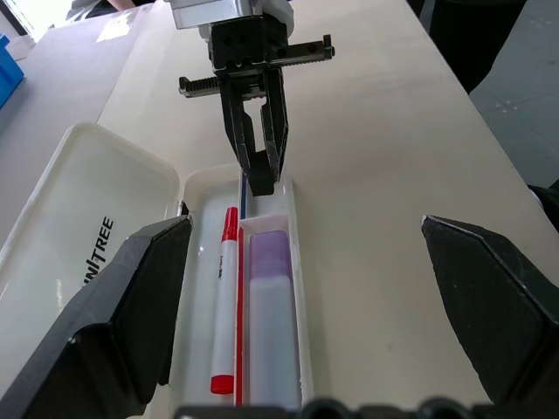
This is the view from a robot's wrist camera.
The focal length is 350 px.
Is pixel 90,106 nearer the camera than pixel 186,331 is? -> no
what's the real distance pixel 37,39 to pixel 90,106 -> About 36.3 cm, straight-line.
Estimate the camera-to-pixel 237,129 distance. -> The depth is 22.8 cm.
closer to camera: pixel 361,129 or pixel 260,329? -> I'd say pixel 260,329.
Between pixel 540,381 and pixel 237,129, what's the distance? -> Around 20.1 cm, point to point.
